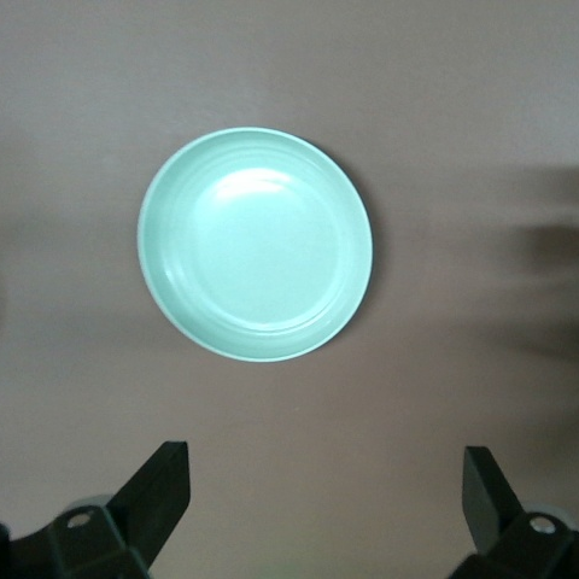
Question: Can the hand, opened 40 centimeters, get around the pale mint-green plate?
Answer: yes

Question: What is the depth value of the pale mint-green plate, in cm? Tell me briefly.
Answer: 41.0 centimeters, roughly.

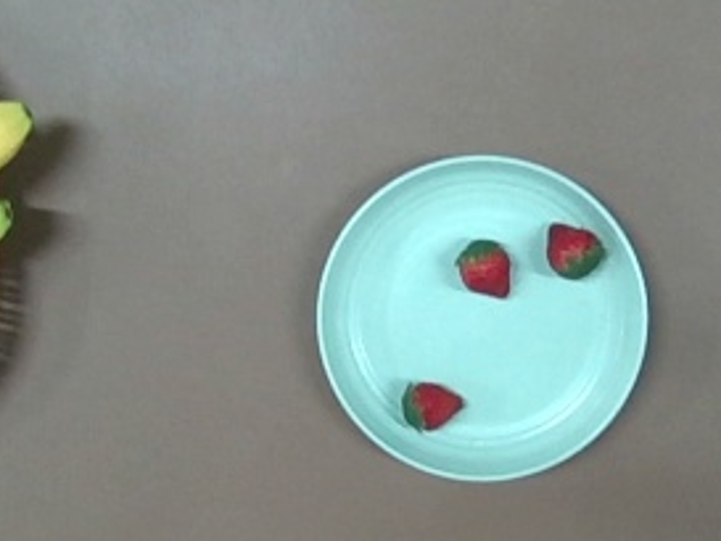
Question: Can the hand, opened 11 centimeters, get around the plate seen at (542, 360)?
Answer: no

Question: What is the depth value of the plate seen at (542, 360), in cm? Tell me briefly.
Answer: 63.8 centimeters, roughly.

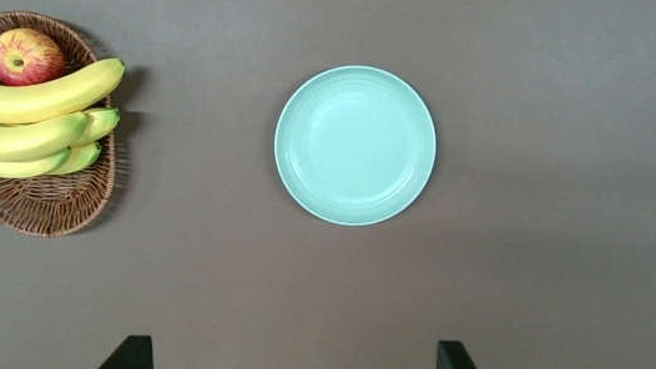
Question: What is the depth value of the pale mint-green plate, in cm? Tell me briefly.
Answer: 61.5 centimeters, roughly.

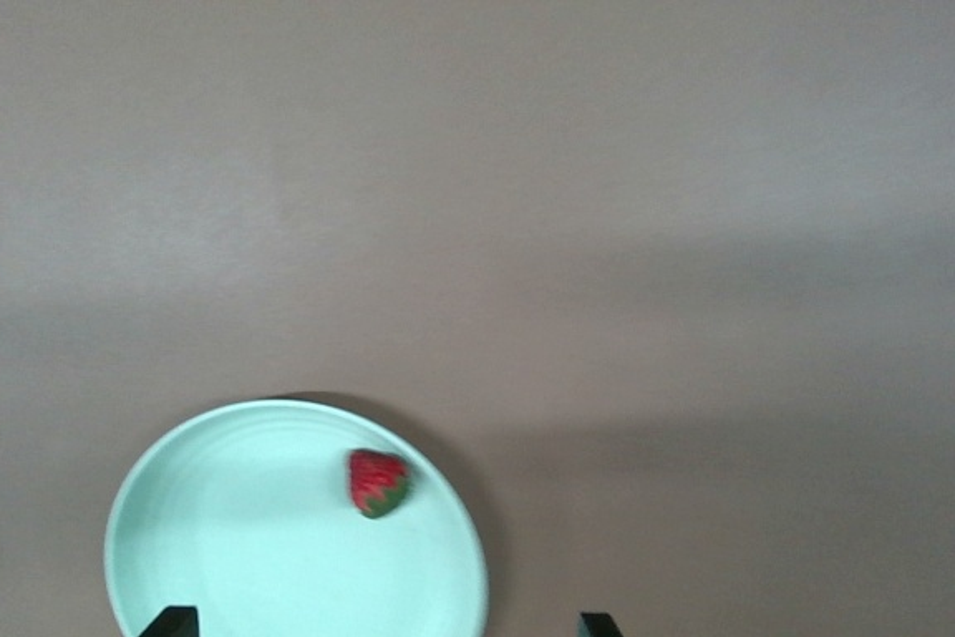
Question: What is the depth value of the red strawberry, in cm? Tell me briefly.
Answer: 31.2 centimeters, roughly.

